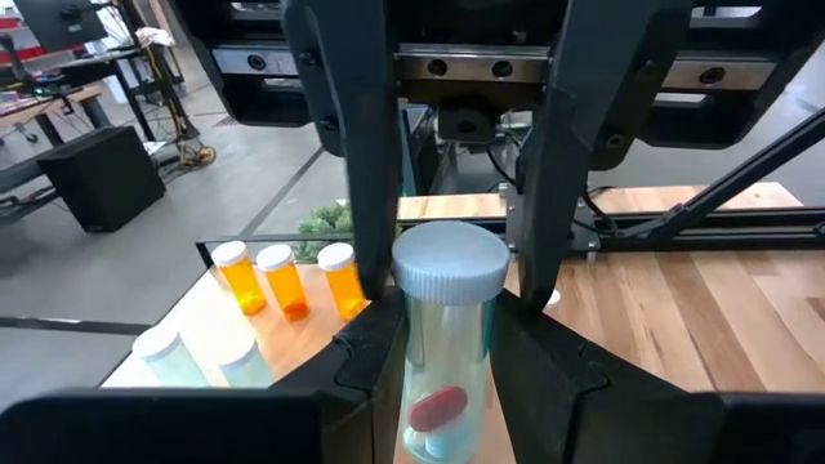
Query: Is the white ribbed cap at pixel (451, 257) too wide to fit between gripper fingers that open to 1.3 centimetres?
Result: yes
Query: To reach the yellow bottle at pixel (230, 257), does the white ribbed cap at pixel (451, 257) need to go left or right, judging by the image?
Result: left
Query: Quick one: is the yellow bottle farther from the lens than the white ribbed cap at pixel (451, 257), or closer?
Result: farther
